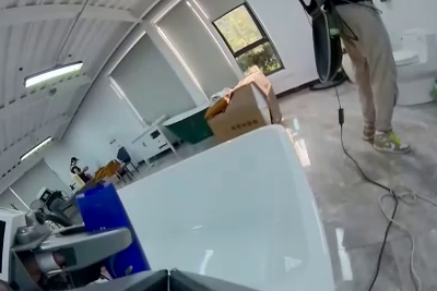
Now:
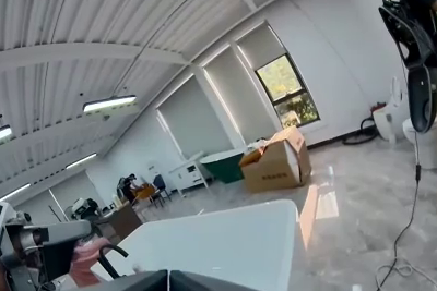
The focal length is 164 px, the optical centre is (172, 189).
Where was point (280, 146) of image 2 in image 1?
[247, 90]
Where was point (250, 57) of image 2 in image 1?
[206, 8]
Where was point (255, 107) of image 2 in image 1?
[215, 60]
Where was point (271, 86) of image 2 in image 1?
[231, 38]
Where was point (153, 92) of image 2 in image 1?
[103, 56]
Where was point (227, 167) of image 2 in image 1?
[193, 126]
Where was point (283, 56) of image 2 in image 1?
[241, 5]
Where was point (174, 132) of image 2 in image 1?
[131, 98]
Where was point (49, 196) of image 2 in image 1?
[11, 195]
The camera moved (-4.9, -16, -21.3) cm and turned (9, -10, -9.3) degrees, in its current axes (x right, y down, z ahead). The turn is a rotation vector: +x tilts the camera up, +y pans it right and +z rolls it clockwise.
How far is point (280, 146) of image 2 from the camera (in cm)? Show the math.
Same point in image 1: (247, 90)
Lens distortion: too large to triangulate
Depth by eye ≈ 170.7 cm
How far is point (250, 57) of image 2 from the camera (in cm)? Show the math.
Same point in image 1: (206, 8)
Lens distortion: too large to triangulate
Depth by eye ≈ 256.8 cm
